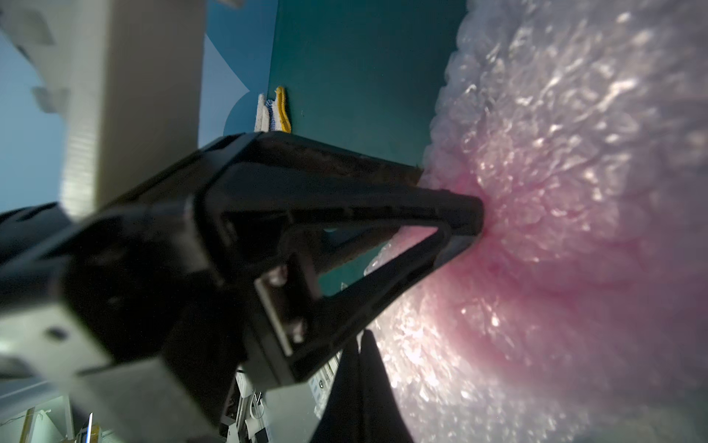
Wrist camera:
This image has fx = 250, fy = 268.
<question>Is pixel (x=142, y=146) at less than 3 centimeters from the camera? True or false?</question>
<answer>false</answer>
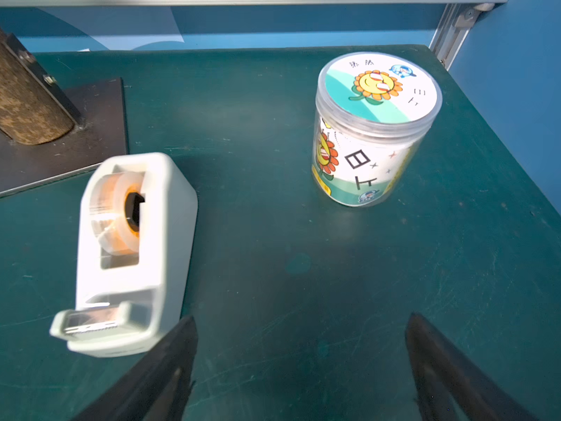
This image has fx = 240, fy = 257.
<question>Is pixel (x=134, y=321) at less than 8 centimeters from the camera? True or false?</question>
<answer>false</answer>
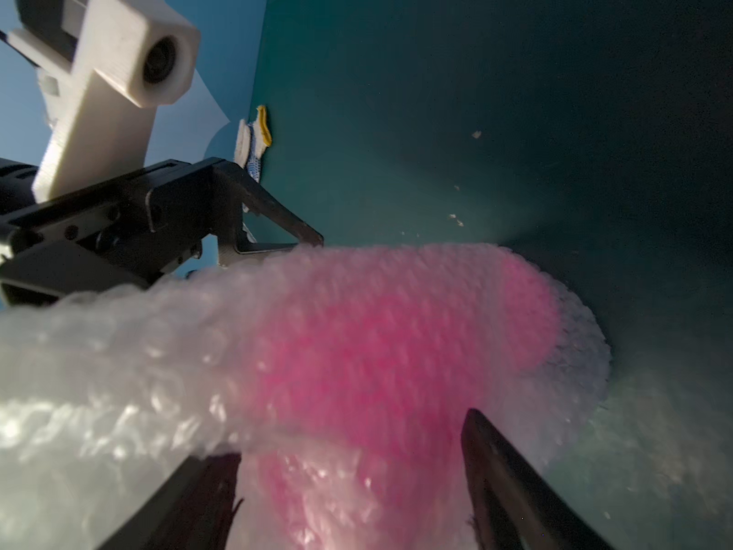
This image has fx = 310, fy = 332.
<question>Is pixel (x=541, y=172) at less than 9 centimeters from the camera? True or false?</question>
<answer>false</answer>
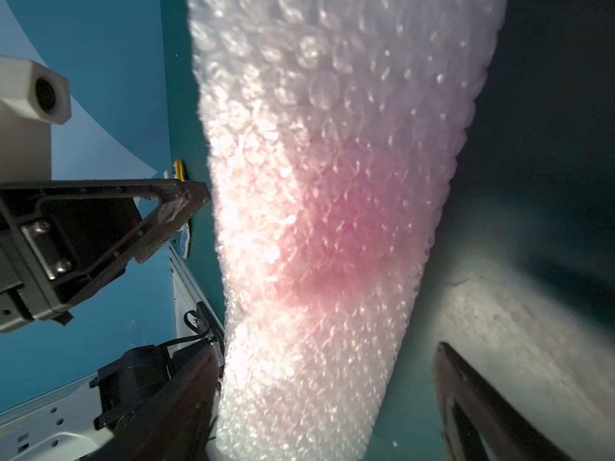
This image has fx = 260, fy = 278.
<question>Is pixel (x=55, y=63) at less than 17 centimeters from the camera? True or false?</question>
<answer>false</answer>
